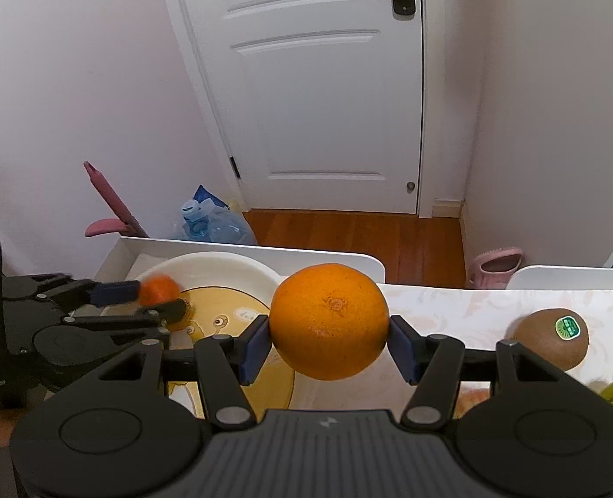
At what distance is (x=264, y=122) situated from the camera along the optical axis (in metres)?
1.14

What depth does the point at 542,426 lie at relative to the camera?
0.04m

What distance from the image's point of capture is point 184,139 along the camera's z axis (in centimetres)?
107.6

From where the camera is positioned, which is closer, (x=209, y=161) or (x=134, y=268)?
(x=134, y=268)

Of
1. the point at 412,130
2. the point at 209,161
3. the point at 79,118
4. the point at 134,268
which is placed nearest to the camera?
the point at 134,268

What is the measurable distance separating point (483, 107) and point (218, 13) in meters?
0.92

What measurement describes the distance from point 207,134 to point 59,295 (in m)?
1.16

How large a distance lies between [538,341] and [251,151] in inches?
48.70

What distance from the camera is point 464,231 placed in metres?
1.16

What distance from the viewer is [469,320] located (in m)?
0.22

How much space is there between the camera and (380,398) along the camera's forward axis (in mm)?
202

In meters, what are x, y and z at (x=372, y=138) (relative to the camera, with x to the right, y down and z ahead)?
(0.232, -0.395, 1.094)

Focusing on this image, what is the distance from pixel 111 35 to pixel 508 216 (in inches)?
46.20

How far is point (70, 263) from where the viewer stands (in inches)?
25.62

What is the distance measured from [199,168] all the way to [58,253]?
2.266 feet

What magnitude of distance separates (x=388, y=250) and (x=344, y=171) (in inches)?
13.92

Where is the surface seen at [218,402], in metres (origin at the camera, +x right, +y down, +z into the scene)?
(-0.020, 0.033, 0.063)

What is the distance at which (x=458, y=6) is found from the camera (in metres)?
0.65

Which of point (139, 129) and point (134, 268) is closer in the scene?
point (134, 268)

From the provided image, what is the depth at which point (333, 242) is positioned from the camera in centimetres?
130.7

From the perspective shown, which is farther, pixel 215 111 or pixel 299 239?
pixel 299 239

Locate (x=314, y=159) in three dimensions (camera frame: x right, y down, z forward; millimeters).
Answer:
(29, -347, 1226)

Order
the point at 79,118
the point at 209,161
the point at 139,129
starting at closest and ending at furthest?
the point at 79,118 < the point at 139,129 < the point at 209,161
